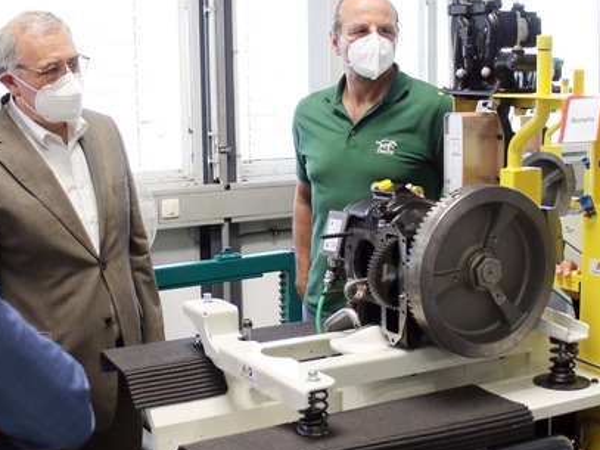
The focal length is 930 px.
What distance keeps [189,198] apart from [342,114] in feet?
4.79

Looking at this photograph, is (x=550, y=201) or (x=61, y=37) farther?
(x=61, y=37)

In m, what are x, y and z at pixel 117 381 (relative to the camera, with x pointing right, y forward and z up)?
(-0.45, 2.25, -0.38)

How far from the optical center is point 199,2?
4.19 meters

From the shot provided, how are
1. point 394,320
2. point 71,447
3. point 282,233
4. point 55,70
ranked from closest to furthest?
1. point 71,447
2. point 394,320
3. point 55,70
4. point 282,233

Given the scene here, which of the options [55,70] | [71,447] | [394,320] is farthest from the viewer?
[55,70]

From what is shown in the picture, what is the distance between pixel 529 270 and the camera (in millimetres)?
1607

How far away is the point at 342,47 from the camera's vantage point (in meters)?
2.81

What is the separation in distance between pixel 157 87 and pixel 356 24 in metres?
1.70

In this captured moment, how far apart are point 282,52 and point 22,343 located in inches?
139

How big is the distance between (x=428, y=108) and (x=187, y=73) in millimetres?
1829

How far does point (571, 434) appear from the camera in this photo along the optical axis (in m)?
1.78

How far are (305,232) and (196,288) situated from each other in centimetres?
139

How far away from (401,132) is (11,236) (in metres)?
1.16

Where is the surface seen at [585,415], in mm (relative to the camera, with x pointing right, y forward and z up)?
(543, 1756, -362)

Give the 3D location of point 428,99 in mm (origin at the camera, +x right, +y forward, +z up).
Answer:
(374, 2739, 364)

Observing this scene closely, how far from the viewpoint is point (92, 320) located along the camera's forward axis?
2.20m

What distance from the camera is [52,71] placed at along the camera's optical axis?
2.23 m

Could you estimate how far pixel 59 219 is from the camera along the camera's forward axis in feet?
7.10

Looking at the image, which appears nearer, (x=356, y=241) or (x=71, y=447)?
(x=71, y=447)

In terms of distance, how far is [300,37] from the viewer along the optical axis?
4524 millimetres

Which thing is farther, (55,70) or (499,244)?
(55,70)

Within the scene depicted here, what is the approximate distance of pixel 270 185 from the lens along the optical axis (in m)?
4.31
